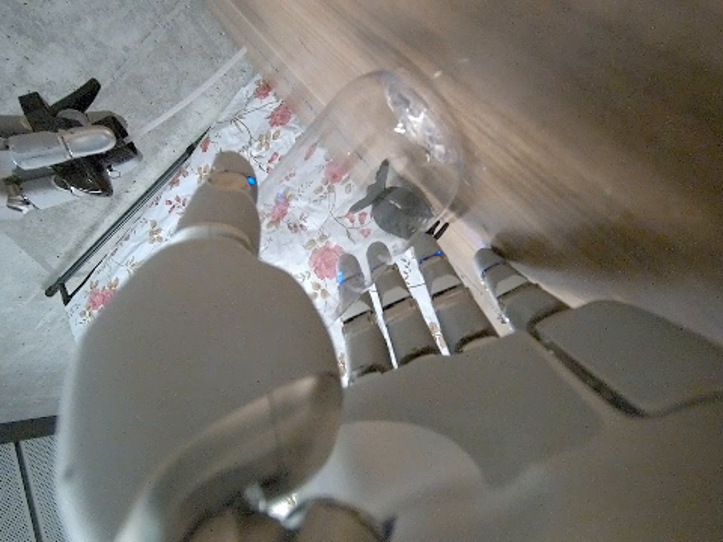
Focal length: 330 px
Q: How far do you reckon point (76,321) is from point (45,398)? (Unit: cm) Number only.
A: 69.3
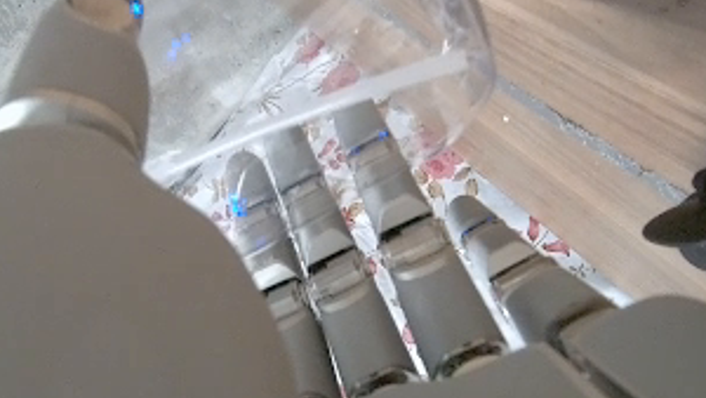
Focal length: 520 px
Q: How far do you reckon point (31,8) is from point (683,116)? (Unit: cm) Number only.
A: 74.7
